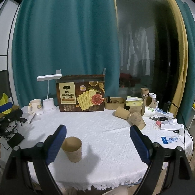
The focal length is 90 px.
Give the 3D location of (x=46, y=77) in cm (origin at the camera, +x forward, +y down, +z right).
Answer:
(45.9, -11.6, -29.2)

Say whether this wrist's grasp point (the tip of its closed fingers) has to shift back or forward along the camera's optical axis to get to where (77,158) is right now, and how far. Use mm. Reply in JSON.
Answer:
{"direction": "forward", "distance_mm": 139}

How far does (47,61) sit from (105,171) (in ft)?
2.510

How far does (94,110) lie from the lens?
65.4cm

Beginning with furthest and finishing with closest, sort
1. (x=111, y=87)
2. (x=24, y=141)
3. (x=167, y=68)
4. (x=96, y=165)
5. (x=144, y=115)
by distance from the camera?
(x=167, y=68), (x=111, y=87), (x=144, y=115), (x=24, y=141), (x=96, y=165)

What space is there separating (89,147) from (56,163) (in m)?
0.159

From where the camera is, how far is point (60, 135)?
0.300 feet

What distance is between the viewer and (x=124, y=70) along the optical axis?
122.1cm

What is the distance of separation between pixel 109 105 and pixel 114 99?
103 millimetres

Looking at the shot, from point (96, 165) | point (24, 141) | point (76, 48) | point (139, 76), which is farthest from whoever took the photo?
point (139, 76)

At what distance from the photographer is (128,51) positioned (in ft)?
3.850

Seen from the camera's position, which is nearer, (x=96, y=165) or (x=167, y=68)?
(x=96, y=165)

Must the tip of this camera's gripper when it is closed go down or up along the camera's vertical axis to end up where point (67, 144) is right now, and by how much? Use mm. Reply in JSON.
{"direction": "down", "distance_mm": 129}

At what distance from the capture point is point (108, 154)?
0.312 metres

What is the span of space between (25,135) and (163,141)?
0.728m

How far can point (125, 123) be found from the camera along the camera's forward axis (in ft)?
1.664

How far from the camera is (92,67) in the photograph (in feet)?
2.289

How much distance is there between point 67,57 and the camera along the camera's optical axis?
2.004ft

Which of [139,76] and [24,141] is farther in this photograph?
[139,76]

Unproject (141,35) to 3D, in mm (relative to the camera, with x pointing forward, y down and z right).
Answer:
(1136, -1035, 719)

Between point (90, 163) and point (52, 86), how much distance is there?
637 mm

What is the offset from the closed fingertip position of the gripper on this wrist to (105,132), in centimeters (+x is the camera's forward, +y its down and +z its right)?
(31.6, 13.7, 3.8)

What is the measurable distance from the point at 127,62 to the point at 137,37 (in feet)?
1.649

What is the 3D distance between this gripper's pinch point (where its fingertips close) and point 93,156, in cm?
26.1

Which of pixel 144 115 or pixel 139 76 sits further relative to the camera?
pixel 139 76

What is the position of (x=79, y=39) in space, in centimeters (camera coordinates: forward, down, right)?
(57.1, -43.2, -12.9)

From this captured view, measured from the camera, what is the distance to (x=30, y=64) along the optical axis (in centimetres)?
57.9
